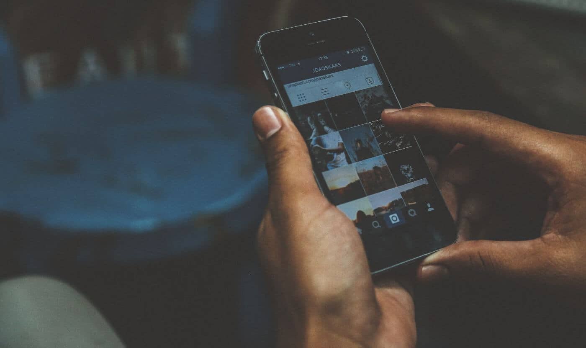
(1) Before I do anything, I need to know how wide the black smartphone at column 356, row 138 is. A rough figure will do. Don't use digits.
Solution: Five centimetres.
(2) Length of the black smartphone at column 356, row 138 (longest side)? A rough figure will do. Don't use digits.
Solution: Twelve centimetres.
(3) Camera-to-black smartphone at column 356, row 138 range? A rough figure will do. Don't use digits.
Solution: Thirty centimetres.
